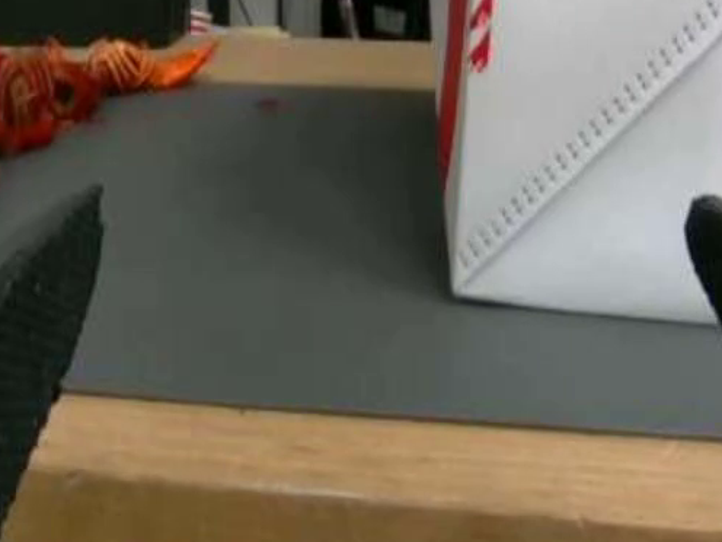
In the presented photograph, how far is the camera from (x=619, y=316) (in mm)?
265

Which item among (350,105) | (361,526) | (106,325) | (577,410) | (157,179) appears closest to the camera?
(361,526)

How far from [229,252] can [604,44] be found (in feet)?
0.538

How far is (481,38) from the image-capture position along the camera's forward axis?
238 millimetres

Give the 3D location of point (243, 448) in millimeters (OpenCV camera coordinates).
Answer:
(-33, 36, 197)

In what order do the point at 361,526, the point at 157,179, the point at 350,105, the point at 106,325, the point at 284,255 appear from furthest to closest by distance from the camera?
the point at 350,105
the point at 157,179
the point at 284,255
the point at 106,325
the point at 361,526

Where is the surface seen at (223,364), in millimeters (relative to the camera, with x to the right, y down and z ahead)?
(-46, 23, 230)

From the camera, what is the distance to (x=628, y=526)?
178 millimetres

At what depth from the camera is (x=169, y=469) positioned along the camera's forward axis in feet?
0.617

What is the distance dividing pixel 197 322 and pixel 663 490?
0.508ft

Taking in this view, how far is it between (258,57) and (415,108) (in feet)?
0.801

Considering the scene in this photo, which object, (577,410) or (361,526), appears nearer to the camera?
(361,526)

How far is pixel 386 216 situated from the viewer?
1.124 feet

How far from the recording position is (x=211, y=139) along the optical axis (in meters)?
0.447

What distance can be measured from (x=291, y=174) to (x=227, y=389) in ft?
0.618

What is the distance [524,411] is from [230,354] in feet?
0.313

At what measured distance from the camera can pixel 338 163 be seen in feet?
1.354

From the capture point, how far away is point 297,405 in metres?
0.214

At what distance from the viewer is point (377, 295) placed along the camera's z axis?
0.273 metres

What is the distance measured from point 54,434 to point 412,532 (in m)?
0.103

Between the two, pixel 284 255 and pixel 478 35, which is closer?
pixel 478 35

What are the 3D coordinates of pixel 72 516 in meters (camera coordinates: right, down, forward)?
(-0.078, 0.049, 0.189)

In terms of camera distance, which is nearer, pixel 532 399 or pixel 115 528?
pixel 115 528
